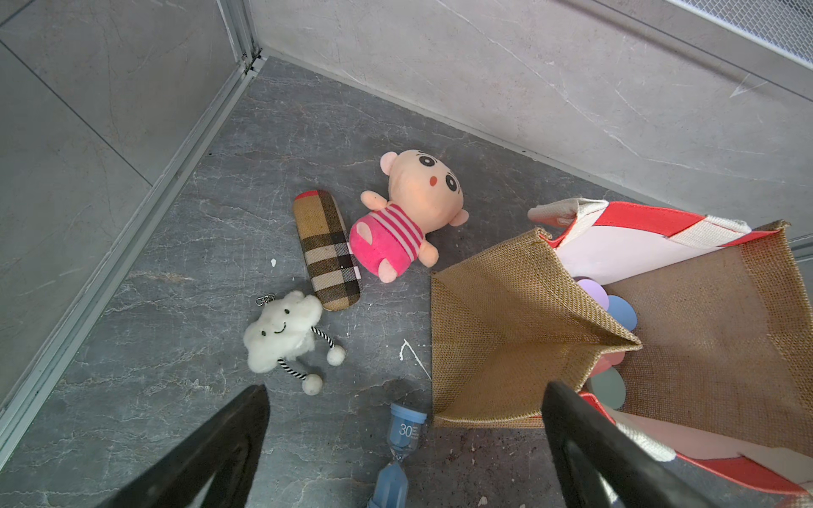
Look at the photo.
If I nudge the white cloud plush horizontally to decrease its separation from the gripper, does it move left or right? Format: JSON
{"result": "right"}

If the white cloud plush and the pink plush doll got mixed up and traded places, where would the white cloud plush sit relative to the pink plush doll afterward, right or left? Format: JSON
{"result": "right"}

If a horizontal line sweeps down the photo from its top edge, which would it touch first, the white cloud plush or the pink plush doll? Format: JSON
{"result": "the pink plush doll"}

